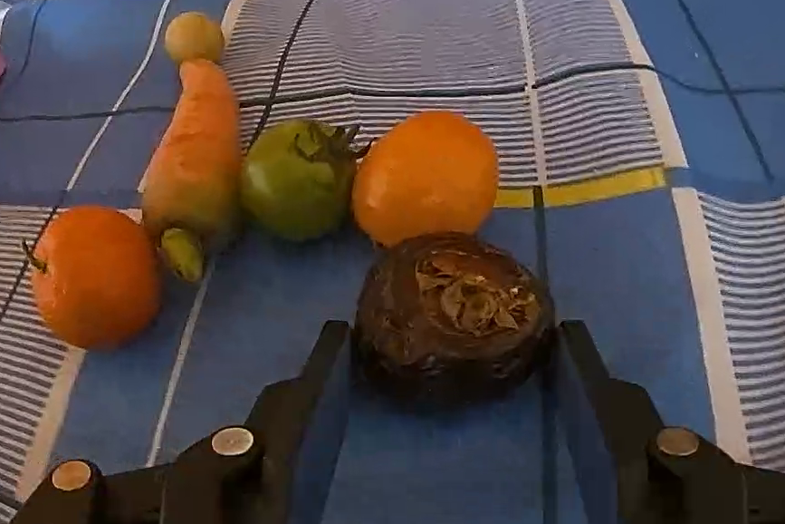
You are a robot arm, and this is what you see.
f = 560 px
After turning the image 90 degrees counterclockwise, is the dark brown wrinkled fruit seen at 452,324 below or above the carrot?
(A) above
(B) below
A
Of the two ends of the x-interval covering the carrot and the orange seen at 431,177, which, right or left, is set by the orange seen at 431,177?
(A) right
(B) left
A
